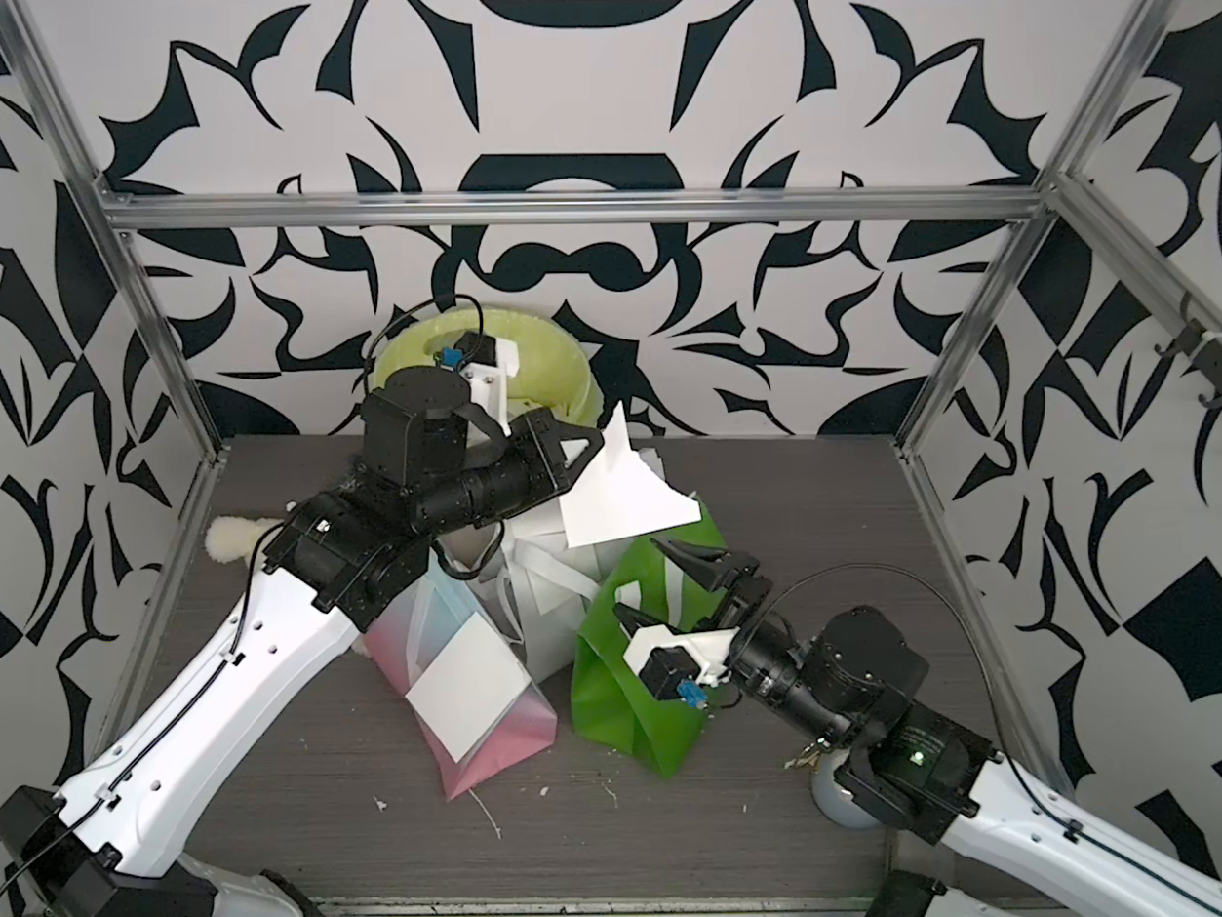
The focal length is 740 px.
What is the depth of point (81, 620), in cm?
94.9
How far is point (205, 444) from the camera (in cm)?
125.8
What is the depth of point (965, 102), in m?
0.88
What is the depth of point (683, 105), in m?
0.89
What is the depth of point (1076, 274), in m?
0.89
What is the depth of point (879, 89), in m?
0.87
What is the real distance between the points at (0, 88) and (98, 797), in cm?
81.4
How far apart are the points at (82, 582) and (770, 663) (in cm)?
84.5
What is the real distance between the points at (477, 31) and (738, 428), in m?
0.73
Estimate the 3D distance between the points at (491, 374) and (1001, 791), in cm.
46.9
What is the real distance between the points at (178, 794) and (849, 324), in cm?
108.1
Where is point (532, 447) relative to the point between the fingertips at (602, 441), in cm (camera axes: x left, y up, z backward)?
6.1, -1.3, 8.6
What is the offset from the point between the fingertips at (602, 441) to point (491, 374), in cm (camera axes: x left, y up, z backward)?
9.4, 4.9, 5.0
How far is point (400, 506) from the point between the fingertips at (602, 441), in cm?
22.2
